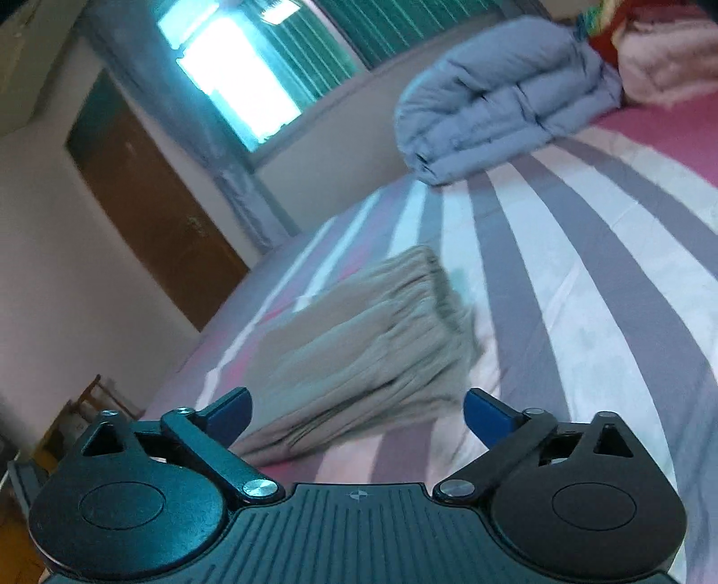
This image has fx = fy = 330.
the brown door at pixel (148, 198) observed depth (m): 1.81
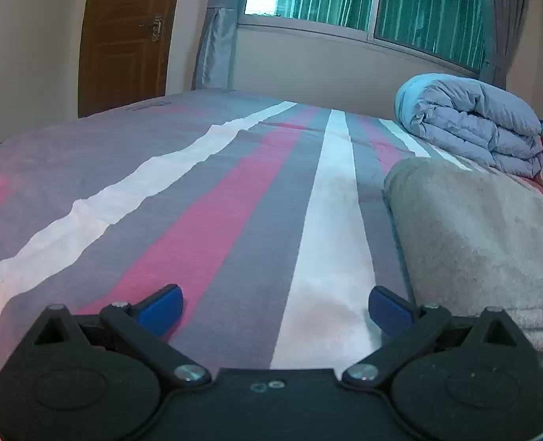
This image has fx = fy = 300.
point (223, 221) observed depth (m): 0.23
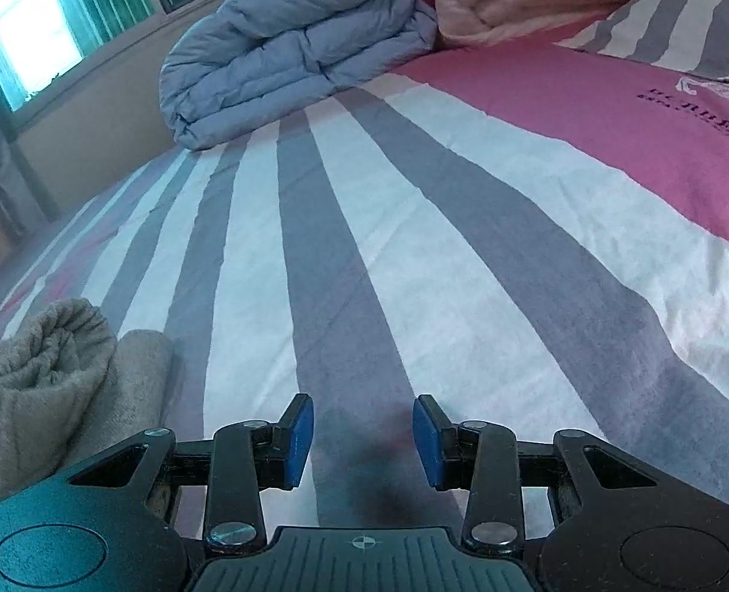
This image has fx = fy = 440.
point (600, 384) observed depth (m): 0.14
